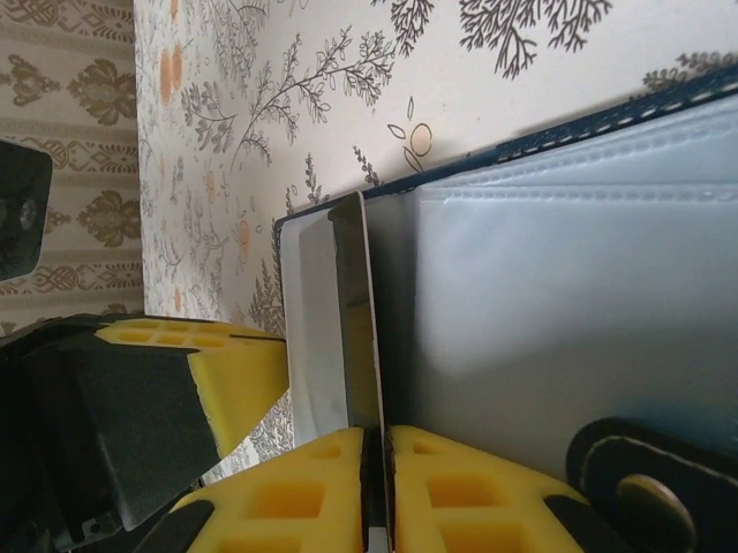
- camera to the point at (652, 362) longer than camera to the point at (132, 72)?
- no
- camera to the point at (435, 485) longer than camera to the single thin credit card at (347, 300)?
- no
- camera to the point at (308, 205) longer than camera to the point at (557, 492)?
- yes
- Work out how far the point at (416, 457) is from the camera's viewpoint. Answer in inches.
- Estimated at 2.9 inches.
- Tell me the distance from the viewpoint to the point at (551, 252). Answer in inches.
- I'd estimate 2.9 inches.
